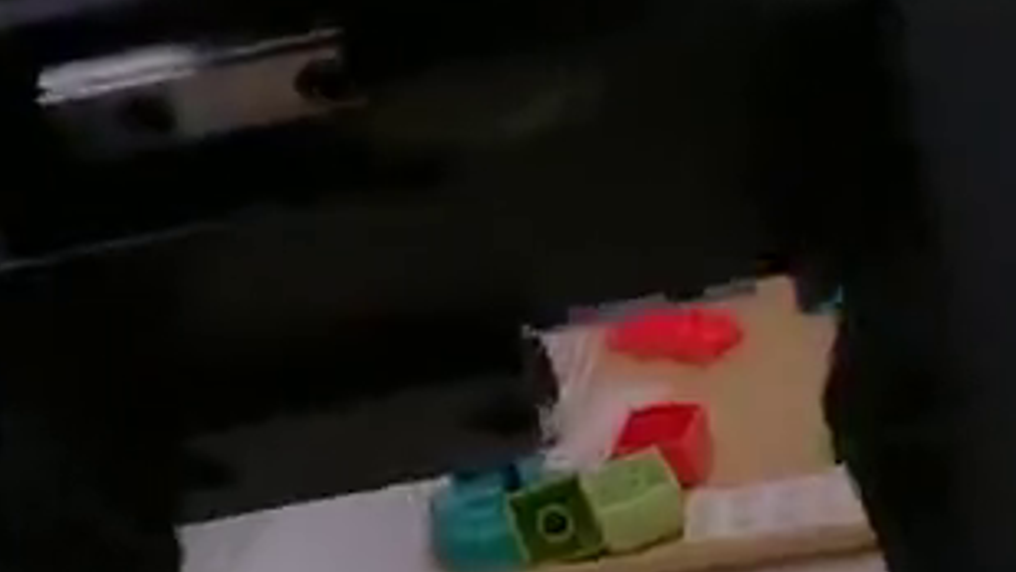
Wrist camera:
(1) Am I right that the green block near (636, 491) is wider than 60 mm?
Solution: No
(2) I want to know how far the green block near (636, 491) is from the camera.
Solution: About 48.5 cm
